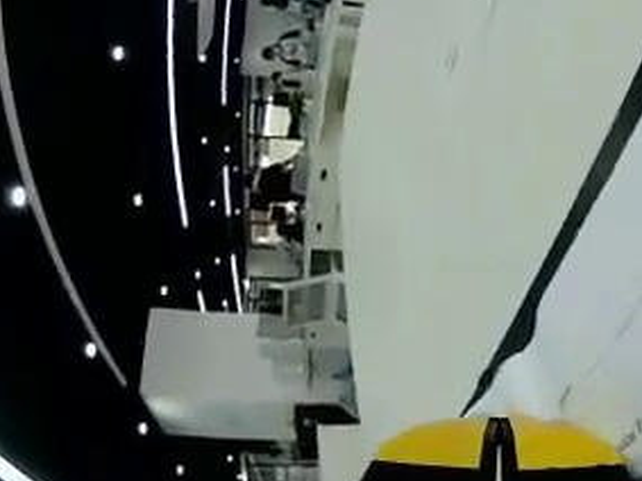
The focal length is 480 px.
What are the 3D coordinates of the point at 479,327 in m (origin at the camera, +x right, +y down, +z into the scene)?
(0.060, 0.035, 0.176)

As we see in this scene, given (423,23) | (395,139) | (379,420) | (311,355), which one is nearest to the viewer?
(423,23)

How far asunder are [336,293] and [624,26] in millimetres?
3109

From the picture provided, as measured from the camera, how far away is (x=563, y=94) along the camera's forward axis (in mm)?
115

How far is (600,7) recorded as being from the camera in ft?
0.312

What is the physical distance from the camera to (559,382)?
0.098 m

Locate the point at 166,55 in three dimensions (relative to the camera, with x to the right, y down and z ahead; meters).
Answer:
(-1.765, -1.850, 4.680)

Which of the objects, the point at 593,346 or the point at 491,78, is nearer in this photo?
the point at 593,346

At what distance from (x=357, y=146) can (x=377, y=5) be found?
0.612ft

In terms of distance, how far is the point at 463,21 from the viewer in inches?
8.12

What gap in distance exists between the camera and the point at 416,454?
0.279 feet

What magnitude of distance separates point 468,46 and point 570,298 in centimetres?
14.6

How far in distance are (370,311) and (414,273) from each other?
0.192m

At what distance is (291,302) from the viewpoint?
3.352 metres

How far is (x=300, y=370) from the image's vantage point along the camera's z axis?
13.245ft

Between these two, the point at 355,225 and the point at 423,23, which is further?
the point at 355,225

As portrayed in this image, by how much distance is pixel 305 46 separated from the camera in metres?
5.521

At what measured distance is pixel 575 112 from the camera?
0.109m

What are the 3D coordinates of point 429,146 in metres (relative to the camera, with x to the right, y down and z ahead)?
(0.060, -0.053, 0.261)

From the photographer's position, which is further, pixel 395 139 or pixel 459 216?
pixel 395 139

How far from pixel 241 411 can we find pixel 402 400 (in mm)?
4340

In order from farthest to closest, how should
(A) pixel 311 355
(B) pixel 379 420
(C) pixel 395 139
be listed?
(A) pixel 311 355 → (B) pixel 379 420 → (C) pixel 395 139

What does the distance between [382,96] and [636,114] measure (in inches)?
15.15
